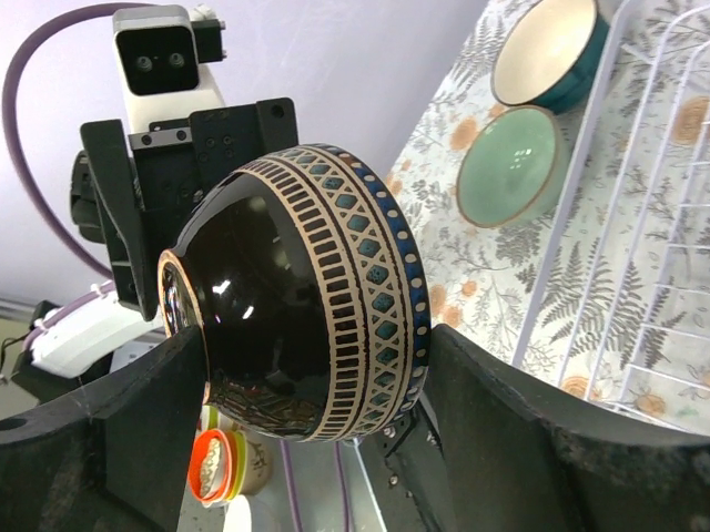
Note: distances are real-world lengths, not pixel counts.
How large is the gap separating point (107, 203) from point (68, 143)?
1.728ft

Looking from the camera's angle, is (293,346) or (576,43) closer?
(293,346)

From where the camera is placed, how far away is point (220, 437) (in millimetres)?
802

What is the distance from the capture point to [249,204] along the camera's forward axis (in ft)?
0.462

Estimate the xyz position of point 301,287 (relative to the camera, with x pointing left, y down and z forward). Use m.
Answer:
(0.015, 0.006, 0.128)

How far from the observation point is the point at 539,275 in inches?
17.74

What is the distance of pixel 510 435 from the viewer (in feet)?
0.261

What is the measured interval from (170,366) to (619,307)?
1.264ft

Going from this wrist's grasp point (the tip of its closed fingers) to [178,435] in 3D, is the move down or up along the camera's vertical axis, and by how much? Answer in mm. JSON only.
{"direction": "down", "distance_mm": 18}

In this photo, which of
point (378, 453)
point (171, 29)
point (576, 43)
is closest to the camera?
point (171, 29)

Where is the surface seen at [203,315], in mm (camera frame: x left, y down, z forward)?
(45, 15, 138)

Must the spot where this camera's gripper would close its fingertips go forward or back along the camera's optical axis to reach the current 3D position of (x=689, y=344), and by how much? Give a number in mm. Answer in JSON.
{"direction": "forward", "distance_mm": 199}

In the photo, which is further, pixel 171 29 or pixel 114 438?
pixel 171 29

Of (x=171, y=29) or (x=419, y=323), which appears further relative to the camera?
(x=171, y=29)

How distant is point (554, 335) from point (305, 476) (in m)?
0.460

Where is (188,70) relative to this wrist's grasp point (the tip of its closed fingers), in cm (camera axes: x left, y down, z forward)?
(8.5, -13.3, 12.2)

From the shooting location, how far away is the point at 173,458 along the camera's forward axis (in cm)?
10.2

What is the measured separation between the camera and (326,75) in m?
0.705

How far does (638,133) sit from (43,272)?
82.5cm

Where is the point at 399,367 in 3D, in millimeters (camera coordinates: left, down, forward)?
(-12, 29, 137)

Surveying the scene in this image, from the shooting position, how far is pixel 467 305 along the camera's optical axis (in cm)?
54.1

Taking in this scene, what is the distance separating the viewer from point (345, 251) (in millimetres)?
130

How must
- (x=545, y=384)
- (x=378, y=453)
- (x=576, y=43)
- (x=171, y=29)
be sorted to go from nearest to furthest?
(x=545, y=384) < (x=171, y=29) < (x=576, y=43) < (x=378, y=453)

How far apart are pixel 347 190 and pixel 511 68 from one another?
1.429 ft

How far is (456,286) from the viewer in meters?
0.563

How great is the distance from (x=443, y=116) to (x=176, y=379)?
0.644 metres

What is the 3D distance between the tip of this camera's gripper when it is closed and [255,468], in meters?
0.725
